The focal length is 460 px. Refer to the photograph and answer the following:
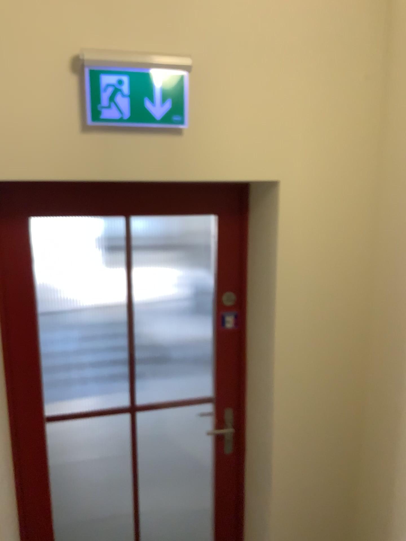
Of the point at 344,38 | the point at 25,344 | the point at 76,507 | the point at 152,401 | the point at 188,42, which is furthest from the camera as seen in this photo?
the point at 76,507

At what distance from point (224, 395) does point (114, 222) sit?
928mm

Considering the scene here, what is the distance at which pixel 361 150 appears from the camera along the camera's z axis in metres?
1.69

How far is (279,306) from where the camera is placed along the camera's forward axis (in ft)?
5.68

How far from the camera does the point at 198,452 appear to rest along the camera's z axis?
3592mm

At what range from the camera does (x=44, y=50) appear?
4.53 ft

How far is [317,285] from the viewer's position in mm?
1753

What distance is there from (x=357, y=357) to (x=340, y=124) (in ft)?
2.98

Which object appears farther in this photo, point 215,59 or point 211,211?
point 211,211

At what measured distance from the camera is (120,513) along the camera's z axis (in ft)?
9.70

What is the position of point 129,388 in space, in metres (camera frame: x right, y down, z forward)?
(-0.34, 0.55, 2.09)

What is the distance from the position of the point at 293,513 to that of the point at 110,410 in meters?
0.91

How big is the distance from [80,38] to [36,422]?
1498 millimetres

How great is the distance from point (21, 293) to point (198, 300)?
1690mm

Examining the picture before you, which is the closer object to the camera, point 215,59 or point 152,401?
point 215,59

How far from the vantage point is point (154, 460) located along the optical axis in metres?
3.47

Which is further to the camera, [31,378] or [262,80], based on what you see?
[31,378]

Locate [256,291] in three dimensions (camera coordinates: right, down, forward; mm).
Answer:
(218, 95, 1925)

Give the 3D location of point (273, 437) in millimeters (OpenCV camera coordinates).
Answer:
(276, 675, 1838)

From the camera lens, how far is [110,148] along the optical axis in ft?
4.85

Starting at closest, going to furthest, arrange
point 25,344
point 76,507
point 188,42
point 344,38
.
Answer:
point 188,42 → point 344,38 → point 25,344 → point 76,507

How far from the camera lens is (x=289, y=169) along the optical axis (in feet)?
5.37

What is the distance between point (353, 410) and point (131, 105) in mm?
1462
